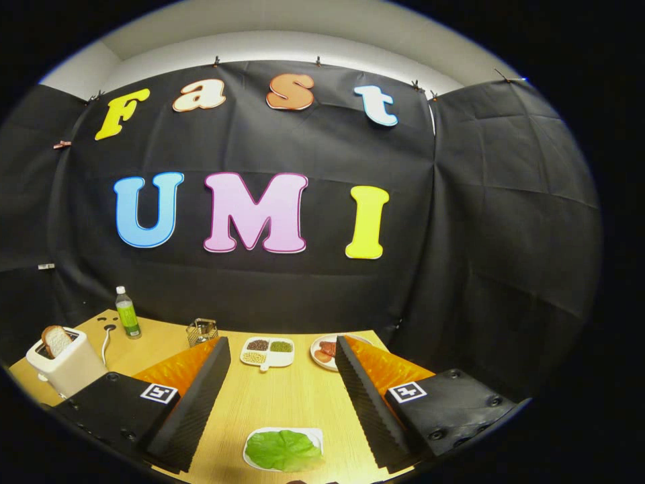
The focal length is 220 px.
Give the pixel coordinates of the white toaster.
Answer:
(70, 370)

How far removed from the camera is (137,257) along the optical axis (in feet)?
2.052

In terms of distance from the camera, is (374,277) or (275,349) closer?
(275,349)

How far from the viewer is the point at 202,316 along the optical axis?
699 millimetres

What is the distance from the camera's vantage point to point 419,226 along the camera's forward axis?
2.903ft

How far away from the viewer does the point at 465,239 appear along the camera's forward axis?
30.24 inches

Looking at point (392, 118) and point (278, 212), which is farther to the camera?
point (392, 118)

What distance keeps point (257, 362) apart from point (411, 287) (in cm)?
72.0

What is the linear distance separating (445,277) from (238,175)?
93.5 cm

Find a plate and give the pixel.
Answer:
(325, 351)

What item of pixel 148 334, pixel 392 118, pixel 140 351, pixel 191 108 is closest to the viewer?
pixel 140 351

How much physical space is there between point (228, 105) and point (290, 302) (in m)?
0.932

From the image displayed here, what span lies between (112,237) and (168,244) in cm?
29.8

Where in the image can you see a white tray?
(315, 437)

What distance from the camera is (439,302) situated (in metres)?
0.825

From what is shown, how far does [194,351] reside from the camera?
4.01 inches

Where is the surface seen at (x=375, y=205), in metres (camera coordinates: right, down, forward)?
(0.205, -0.161, 0.823)

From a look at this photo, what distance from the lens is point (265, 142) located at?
710 millimetres

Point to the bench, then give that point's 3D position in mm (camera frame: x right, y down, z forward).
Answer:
(275, 396), at (-92, 414, 383)

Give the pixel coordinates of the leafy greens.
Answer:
(283, 450)

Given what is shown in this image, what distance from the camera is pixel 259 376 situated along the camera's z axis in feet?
1.490

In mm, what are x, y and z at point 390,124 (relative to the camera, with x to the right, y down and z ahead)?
(320, -587, 812)
